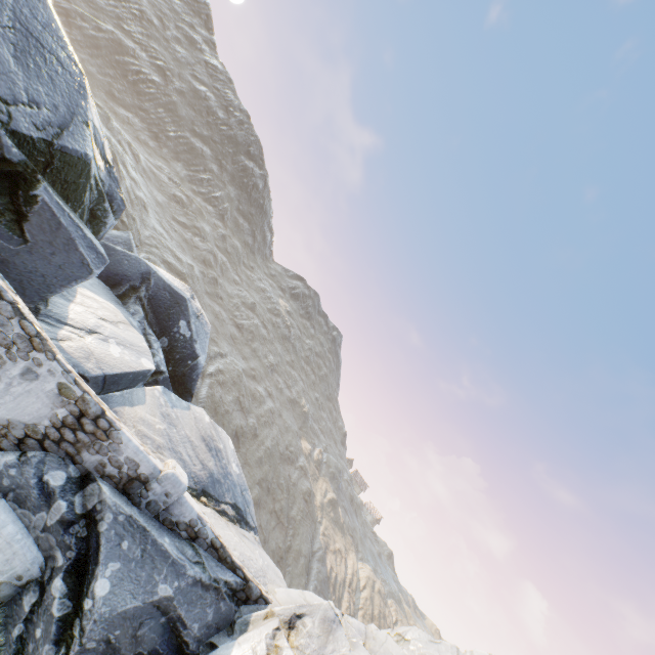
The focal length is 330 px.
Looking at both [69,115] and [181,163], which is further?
[181,163]

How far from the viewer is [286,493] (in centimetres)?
4194

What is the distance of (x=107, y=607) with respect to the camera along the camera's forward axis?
230 inches

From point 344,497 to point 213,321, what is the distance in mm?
45153

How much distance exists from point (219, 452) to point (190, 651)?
749 cm

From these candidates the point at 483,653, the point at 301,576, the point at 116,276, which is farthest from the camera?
the point at 301,576

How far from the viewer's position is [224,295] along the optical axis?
56.5 meters

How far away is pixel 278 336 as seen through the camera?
75438 millimetres

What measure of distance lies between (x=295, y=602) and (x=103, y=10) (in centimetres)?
8668

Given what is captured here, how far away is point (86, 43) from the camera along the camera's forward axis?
5212 cm

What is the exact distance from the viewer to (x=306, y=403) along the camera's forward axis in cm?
7306

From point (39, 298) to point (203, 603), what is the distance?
8483 mm

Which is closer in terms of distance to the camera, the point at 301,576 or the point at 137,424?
the point at 137,424

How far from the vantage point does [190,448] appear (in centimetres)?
1225

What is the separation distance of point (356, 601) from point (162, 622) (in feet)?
170

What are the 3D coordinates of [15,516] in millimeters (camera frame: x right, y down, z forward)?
(-5758, 3489, 6051)

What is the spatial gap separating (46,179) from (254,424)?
35659 millimetres

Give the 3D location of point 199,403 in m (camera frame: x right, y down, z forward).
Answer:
(-12.16, 7.22, 31.02)

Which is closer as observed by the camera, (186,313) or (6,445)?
(6,445)

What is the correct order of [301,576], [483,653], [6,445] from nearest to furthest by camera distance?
[6,445]
[483,653]
[301,576]

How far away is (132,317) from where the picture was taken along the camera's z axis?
13.6 m

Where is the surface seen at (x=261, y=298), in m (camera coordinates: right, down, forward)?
(-15.41, -6.81, 76.44)

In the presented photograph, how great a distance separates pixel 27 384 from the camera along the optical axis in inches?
250
